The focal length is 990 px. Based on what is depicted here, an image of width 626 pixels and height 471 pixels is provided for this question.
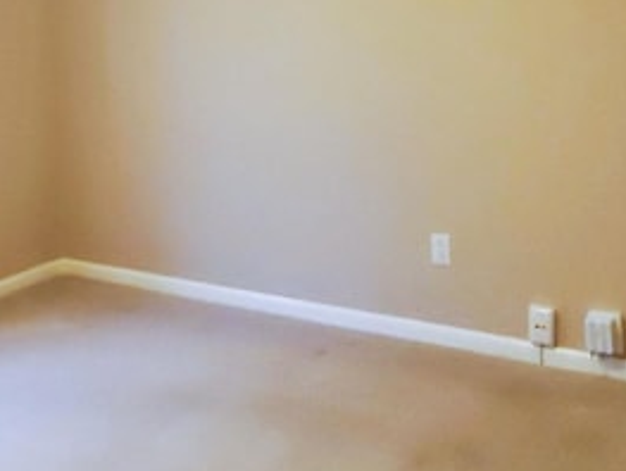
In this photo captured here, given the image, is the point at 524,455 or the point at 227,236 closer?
the point at 524,455

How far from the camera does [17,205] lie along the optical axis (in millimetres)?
4509

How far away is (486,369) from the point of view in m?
3.53

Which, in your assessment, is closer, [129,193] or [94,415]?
[94,415]

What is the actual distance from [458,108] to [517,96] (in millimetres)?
229

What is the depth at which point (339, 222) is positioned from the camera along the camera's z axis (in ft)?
12.9

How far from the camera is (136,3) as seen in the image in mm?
4297

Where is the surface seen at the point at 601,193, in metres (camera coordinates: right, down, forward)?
(0.97, -0.14, 3.36)

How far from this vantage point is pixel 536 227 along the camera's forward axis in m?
3.50

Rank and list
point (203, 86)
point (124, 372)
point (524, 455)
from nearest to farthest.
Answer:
point (524, 455)
point (124, 372)
point (203, 86)

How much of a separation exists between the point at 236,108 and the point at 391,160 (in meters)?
0.75

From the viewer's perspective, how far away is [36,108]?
4553mm

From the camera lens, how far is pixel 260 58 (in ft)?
13.1

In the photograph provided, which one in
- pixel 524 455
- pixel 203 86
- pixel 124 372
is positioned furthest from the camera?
pixel 203 86

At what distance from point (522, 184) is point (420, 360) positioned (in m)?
0.73

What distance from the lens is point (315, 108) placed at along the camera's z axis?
154 inches

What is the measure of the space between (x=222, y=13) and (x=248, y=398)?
166 centimetres

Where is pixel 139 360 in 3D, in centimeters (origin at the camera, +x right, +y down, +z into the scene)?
(-63, 45, 365)

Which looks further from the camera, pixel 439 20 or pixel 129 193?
pixel 129 193

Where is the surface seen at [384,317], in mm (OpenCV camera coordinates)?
(278, 316, 3909)

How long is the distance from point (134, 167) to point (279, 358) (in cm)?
129

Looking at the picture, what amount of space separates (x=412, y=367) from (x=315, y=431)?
64cm

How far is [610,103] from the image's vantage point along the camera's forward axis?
3281 mm
